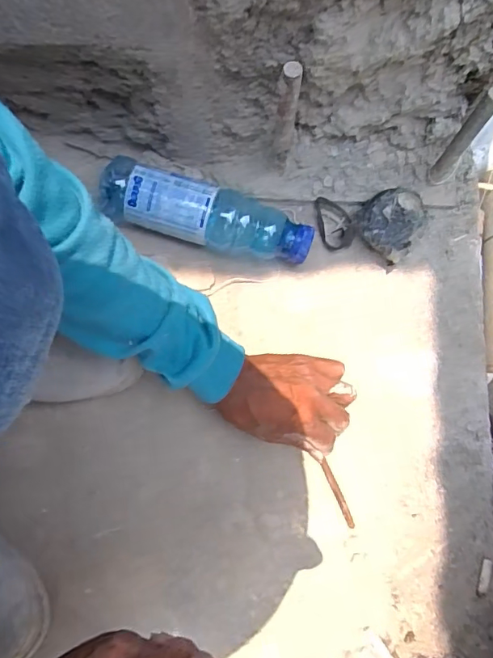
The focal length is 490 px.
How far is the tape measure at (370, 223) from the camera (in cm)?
51.2
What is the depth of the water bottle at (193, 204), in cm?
51.1
